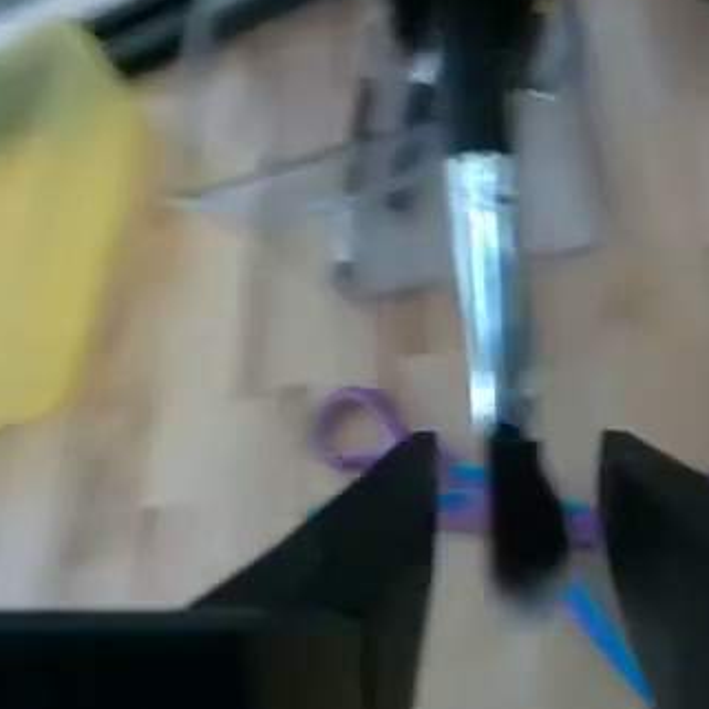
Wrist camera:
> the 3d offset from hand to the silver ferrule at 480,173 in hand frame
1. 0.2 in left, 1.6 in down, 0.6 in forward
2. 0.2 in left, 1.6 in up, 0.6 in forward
2
